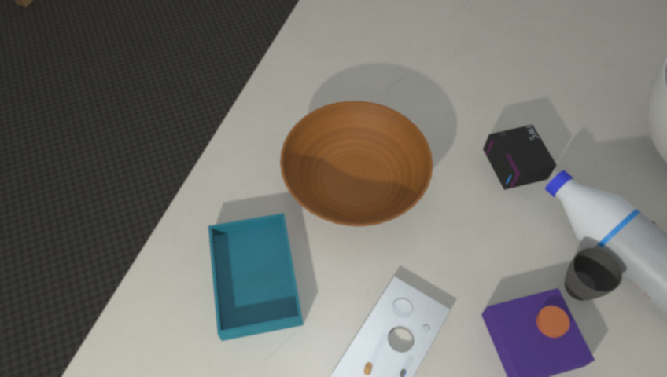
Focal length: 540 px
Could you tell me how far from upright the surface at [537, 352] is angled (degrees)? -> 90
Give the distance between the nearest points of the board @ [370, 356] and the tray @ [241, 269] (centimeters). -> 5.2
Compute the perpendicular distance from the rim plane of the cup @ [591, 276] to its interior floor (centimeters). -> 4.2
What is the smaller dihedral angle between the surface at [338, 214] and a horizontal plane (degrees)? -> 40
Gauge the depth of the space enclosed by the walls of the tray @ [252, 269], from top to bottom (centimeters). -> 2.0
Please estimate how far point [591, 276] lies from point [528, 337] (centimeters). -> 11.4
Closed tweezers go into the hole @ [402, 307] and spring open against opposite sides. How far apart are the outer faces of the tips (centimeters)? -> 2.2
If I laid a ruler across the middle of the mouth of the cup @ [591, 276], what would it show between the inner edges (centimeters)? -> 4.6
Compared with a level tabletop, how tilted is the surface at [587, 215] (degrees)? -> 56
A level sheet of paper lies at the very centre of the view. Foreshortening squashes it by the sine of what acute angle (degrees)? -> 58
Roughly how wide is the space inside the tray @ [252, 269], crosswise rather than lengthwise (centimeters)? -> 7.7
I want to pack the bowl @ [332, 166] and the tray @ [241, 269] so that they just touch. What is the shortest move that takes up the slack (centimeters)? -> 2.2
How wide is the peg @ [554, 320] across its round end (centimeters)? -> 3.0
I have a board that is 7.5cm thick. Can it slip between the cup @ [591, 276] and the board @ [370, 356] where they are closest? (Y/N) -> Y
